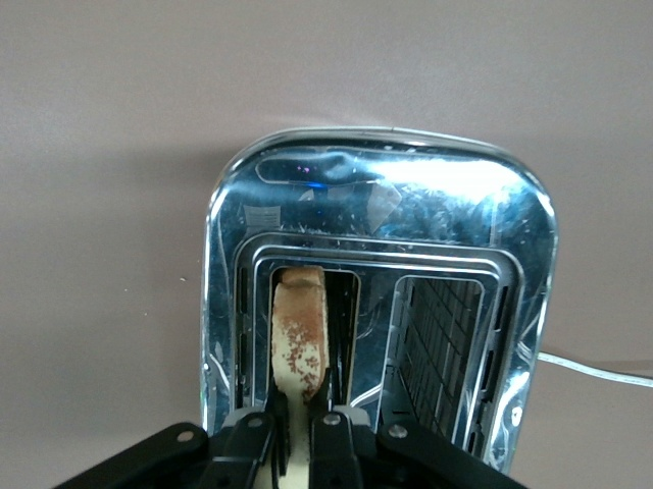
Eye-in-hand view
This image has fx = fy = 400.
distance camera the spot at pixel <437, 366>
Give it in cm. 22.9 centimeters.
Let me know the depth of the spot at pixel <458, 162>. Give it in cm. 15.4 centimeters.
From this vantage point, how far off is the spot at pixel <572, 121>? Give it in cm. 32.3 centimeters.
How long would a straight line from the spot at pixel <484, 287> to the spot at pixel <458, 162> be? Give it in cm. 5.4 centimeters.
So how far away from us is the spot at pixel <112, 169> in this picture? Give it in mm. 332 millimeters.
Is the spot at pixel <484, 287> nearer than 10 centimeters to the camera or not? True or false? False.
